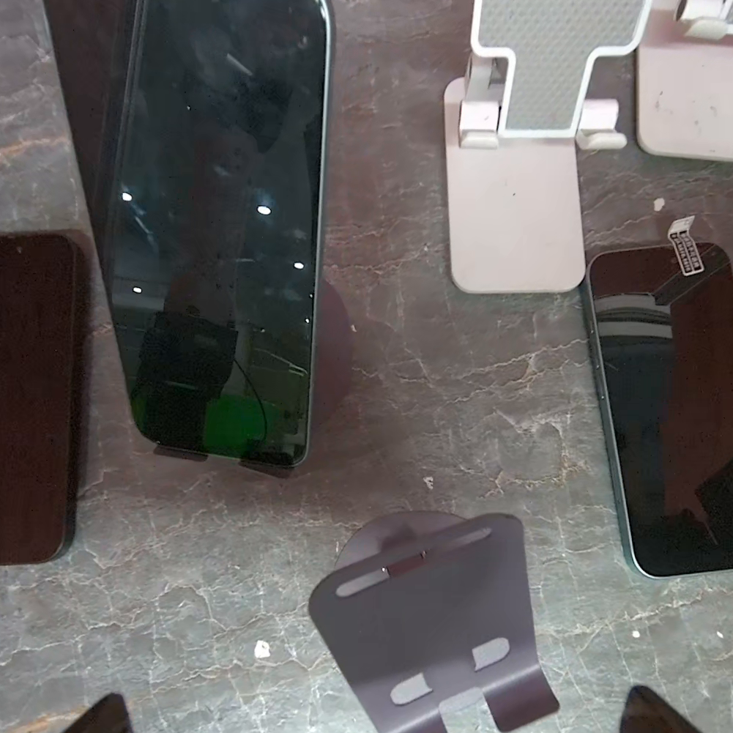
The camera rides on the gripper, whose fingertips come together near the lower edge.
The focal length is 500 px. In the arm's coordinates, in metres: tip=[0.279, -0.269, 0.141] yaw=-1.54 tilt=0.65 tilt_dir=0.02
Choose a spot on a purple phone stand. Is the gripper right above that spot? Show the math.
Purple phone stand: at (335, 357)
Where the gripper would land: (369, 664)
Error right in the picture ≈ -0.017 m
Error up in the picture ≈ 0.113 m
Picture right, in the arm's axes = (cos(yaw), sin(yaw)) = (cos(-1.54), sin(-1.54)) = (0.031, -1.000)
Picture up, in the arm's axes = (-sin(yaw), cos(yaw)) = (1.000, 0.031)
Move = error right × picture right + error up × picture up = -0.017 × (0.031, -1.000) + 0.113 × (1.000, 0.031) = (0.112, 0.021) m
New position = tip + move = (0.279, -0.269) + (0.112, 0.021) = (0.391, -0.248) m
Length of the move = √(0.112² + 0.021²) = 0.114 m
Lined up (within 0.02 m)? 0.114 ≥ 0.02, so no
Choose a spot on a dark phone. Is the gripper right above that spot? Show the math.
Dark phone: at (219, 228)
Where the gripper would land: (369, 664)
Error right in the picture ≈ -0.044 m
Error up in the picture ≈ 0.116 m
Picture right, in the arm's axes = (cos(yaw), sin(yaw)) = (cos(-1.54), sin(-1.54)) = (0.031, -1.000)
Picture up, in the arm's axes = (-sin(yaw), cos(yaw)) = (1.000, 0.031)
Move = error right × picture right + error up × picture up = -0.044 × (0.031, -1.000) + 0.116 × (1.000, 0.031) = (0.115, 0.048) m
New position = tip + move = (0.279, -0.269) + (0.115, 0.048) = (0.394, -0.221) m
Length of the move = √(0.115² + 0.048²) = 0.125 m
Lined up (within 0.02 m)? 0.125 ≥ 0.02, so no
